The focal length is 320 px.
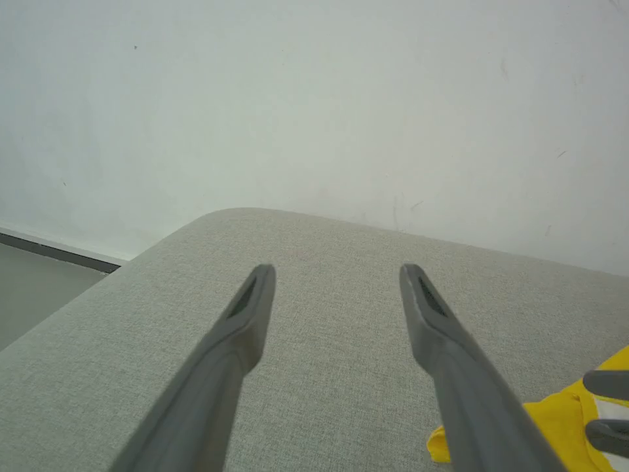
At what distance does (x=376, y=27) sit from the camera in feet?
1.505

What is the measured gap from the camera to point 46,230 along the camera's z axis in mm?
981

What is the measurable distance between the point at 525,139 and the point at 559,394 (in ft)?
1.303

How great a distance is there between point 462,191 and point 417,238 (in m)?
0.167

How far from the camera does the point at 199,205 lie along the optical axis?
74.3 cm

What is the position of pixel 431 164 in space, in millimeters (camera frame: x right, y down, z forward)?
(196, -119, 526)

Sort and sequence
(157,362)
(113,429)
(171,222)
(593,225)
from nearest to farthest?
(113,429)
(157,362)
(593,225)
(171,222)

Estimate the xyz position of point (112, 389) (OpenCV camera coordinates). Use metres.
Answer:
(-0.143, 0.108, 0.242)

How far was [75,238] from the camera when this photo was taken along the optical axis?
95.3cm

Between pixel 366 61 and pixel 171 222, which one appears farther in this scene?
pixel 171 222

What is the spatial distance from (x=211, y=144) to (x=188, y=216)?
19.6 cm

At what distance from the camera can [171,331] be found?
28.2 centimetres

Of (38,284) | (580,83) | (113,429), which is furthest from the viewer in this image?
(38,284)

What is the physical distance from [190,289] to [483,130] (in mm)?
461

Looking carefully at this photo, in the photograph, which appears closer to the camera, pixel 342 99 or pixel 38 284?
pixel 342 99

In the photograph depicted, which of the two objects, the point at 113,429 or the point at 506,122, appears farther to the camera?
the point at 506,122

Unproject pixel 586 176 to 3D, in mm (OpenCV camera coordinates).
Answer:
(419, -92, 449)

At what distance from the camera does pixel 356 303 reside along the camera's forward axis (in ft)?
0.988

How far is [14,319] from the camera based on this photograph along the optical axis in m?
0.854

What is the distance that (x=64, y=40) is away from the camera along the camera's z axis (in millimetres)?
641

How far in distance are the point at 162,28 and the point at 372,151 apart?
1.385ft

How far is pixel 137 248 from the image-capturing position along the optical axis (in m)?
0.885

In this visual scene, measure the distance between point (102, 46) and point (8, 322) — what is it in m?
0.710
